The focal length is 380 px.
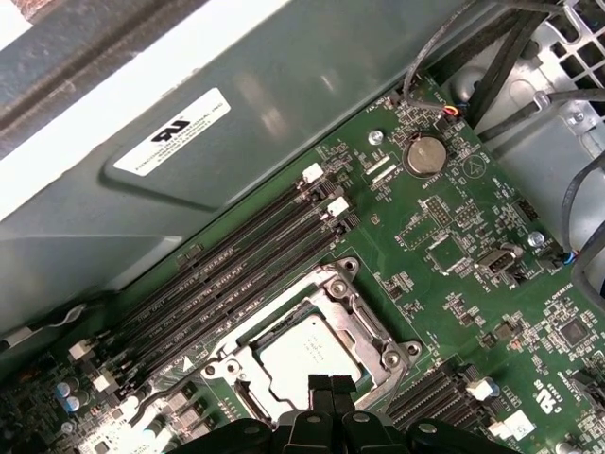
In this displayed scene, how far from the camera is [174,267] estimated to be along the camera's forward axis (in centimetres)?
20.2

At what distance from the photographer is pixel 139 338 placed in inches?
7.93

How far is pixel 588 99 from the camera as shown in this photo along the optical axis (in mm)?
197

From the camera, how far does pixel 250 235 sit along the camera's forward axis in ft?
0.655

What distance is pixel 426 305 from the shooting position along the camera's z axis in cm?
19.9

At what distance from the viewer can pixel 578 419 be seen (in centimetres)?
19.7

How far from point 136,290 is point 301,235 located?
0.094 m

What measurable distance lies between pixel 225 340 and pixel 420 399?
108 millimetres

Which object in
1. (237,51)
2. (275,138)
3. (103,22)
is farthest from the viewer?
(275,138)

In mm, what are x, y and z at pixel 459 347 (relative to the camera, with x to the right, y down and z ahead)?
(84, 62, 199)

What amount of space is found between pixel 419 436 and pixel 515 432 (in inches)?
5.66

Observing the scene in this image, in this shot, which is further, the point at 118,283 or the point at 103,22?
the point at 118,283

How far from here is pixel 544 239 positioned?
0.197 m

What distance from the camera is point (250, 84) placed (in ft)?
0.311

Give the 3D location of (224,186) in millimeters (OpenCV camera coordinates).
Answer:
(-35, -20, 166)

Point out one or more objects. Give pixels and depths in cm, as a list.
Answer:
- green board [454,256]: 19.9 cm

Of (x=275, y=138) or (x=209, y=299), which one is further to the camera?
(x=209, y=299)

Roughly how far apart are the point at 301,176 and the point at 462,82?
0.369 ft
